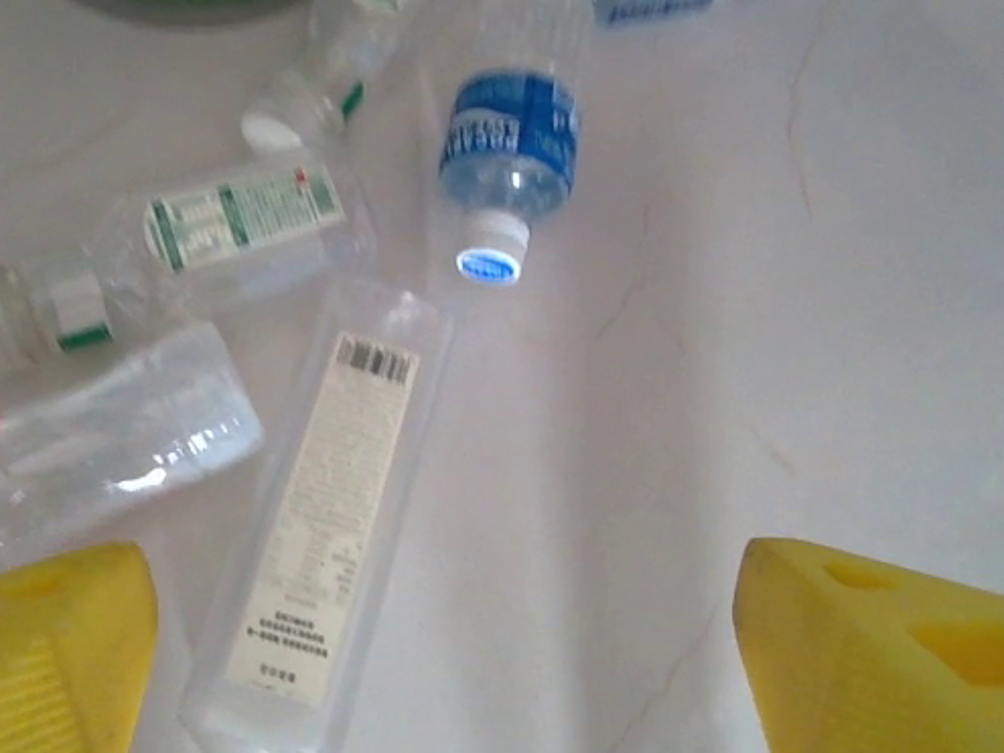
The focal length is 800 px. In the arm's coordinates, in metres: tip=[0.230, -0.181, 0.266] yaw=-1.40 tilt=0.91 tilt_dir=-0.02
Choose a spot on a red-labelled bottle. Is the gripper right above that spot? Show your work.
Red-labelled bottle: at (23, 469)
Where the gripper would land: (309, 629)
Error right in the picture ~ -0.099 m
Error up in the picture ~ 0.049 m
Picture right, in the arm's axes = (cos(yaw), sin(yaw)) = (cos(-1.40), sin(-1.40)) = (0.170, -0.985)
Picture up, in the arm's axes = (-sin(yaw), cos(yaw)) = (0.985, 0.170)
Move = error right * picture right + error up * picture up = -0.099 * (0.170, -0.985) + 0.049 * (0.985, 0.170) = (0.031, 0.106) m
Target = tip + move = (0.230, -0.181) + (0.031, 0.106) = (0.261, -0.075) m
Length of the move = sqrt(0.031**2 + 0.106**2) = 0.110 m
Lined up (within 0.02 m)? 0.110 >= 0.02, so no
